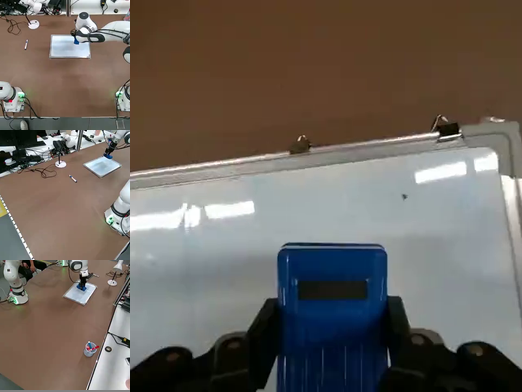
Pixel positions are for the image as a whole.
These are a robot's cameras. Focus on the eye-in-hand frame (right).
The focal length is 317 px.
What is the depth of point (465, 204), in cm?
25.0
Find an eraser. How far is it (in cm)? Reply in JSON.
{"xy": [332, 294], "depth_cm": 13.9}
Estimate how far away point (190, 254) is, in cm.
26.4
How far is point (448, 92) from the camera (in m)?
0.265
